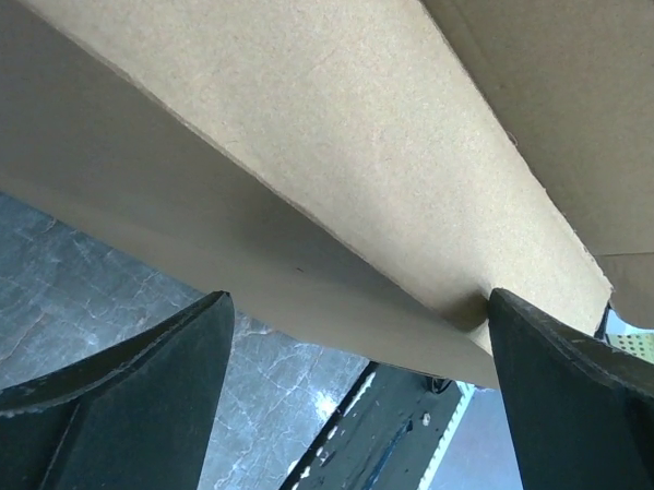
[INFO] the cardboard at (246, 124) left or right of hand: left
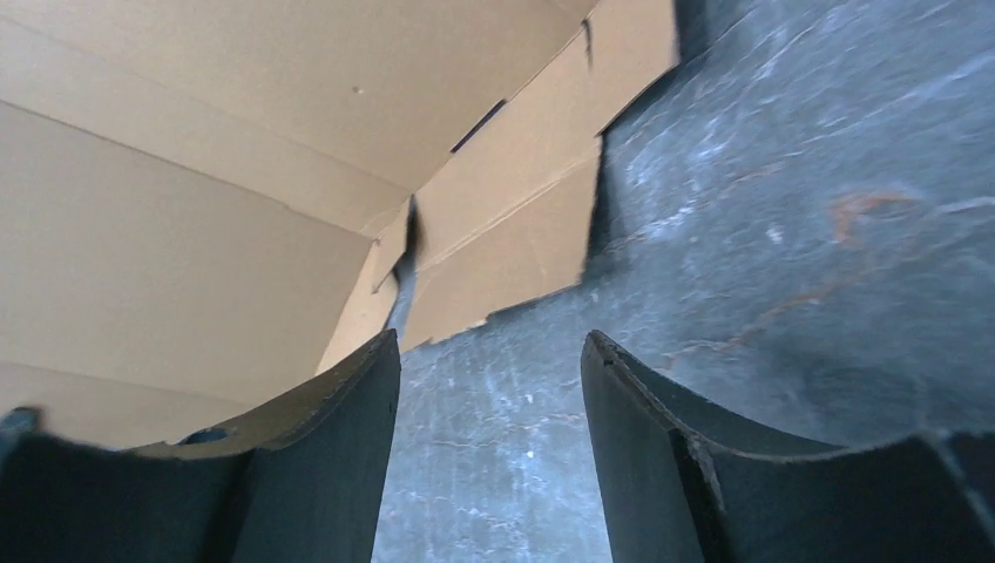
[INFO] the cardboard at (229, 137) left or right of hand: left
